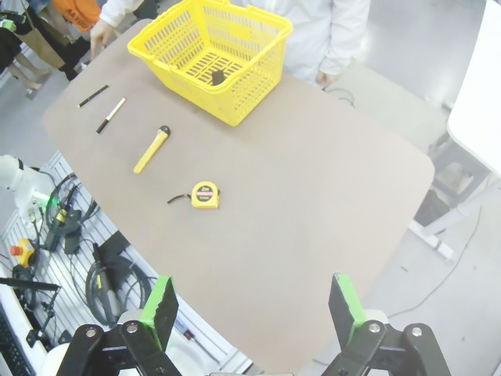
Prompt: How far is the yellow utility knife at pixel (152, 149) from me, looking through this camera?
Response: Around 689 mm.

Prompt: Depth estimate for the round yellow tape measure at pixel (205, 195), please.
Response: Around 610 mm.

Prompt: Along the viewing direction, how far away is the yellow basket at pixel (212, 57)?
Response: Around 783 mm.

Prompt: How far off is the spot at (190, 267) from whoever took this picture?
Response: Around 582 mm.

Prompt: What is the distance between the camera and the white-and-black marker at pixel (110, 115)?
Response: Around 769 mm.

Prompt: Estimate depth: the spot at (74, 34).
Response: Around 2313 mm.

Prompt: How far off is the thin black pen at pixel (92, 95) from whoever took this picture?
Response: Around 829 mm.

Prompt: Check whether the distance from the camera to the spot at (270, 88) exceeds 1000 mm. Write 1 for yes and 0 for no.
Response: 0

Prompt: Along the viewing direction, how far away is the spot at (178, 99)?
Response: Around 750 mm.

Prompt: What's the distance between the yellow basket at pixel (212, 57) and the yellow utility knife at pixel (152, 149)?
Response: Around 340 mm.

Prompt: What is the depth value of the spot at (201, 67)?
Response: Around 775 mm.

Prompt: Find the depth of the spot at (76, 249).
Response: Around 799 mm.

